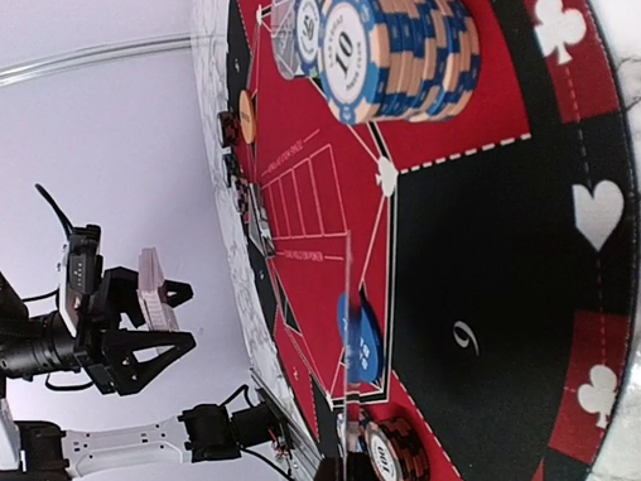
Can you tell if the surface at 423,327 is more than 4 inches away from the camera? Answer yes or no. yes
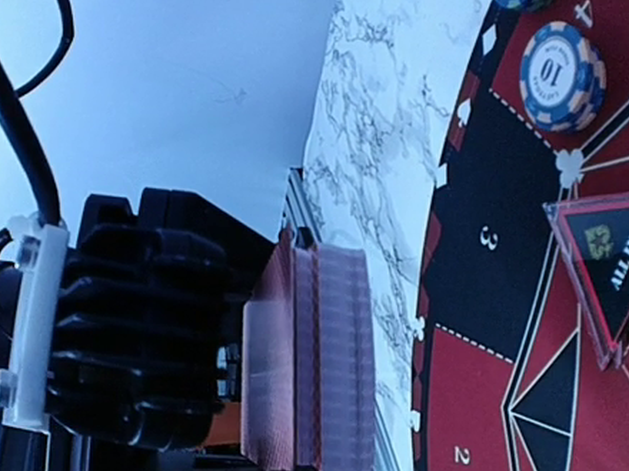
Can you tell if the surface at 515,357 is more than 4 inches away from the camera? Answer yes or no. yes
